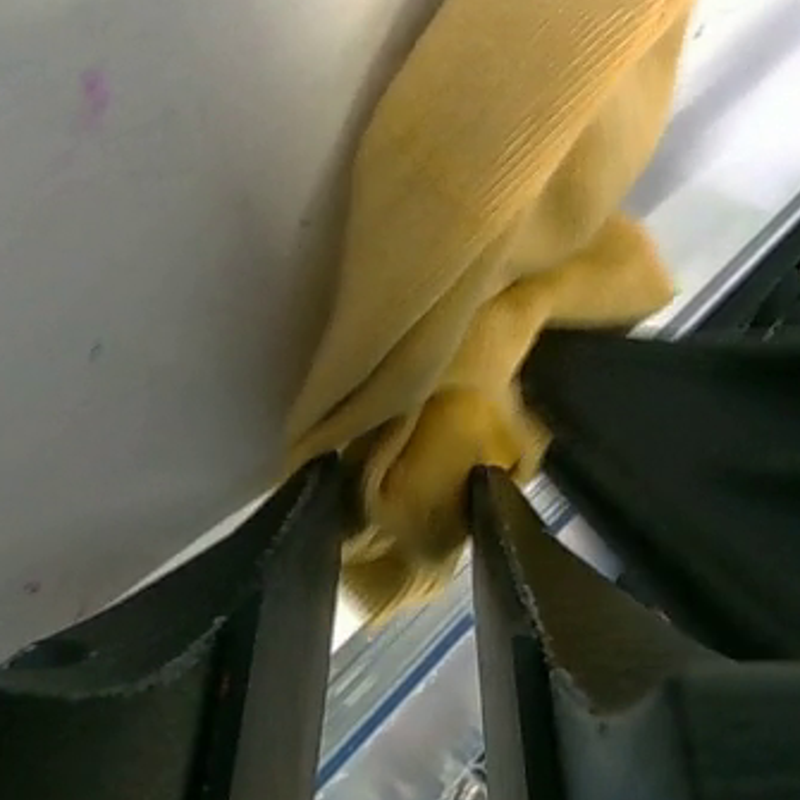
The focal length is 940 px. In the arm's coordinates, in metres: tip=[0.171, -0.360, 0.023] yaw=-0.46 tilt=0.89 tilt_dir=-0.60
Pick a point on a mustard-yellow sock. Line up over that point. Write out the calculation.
Mustard-yellow sock: at (505, 146)
Where the gripper would land: (403, 480)
Gap right in the picture ≈ 0.015 m
Gap up in the picture ≈ 0.063 m
Picture right, in the arm's axes = (cos(yaw), sin(yaw)) = (cos(-0.46), sin(-0.46)) = (0.896, -0.444)
Picture up, in the arm's axes = (-sin(yaw), cos(yaw)) = (0.444, 0.896)
Move = gap right × picture right + gap up × picture up = 0.015 × (0.896, -0.444) + 0.063 × (0.444, 0.896) = (0.041, 0.050) m
Target = tip + move = (0.171, -0.360) + (0.041, 0.050) = (0.212, -0.310) m
Distance to move = √(0.041² + 0.050²) = 0.065 m
Lined up already (within 0.02 m)? 0.065 ≥ 0.02, so no
